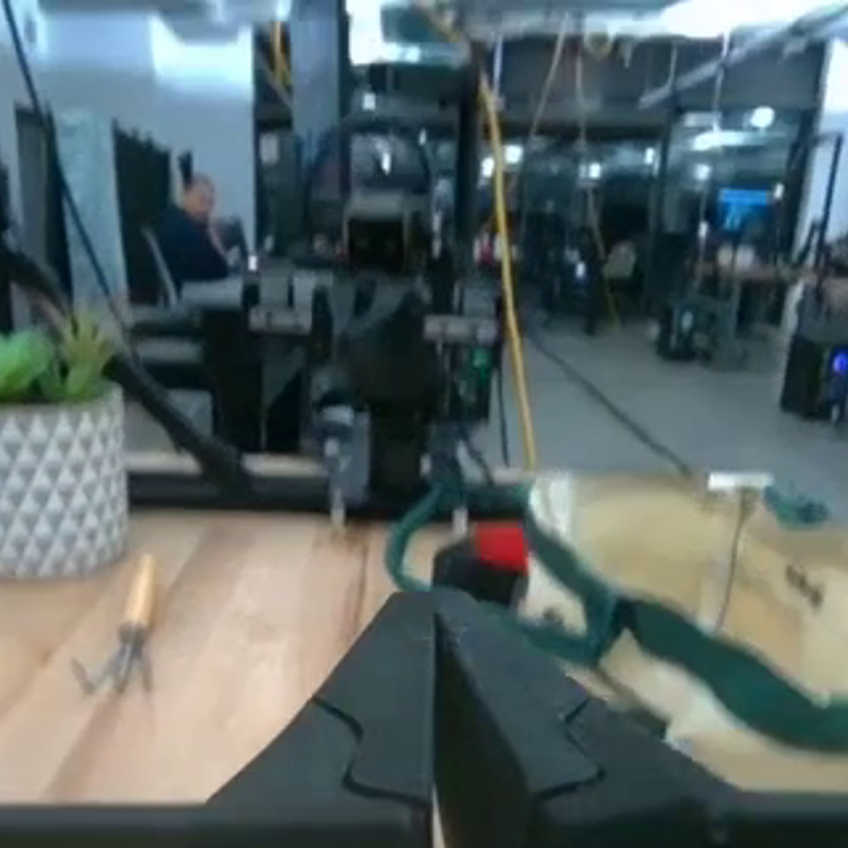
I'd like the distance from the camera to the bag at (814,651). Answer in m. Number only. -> 0.332
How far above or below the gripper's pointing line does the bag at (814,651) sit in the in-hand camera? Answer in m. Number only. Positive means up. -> -0.123
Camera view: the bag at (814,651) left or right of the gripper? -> right
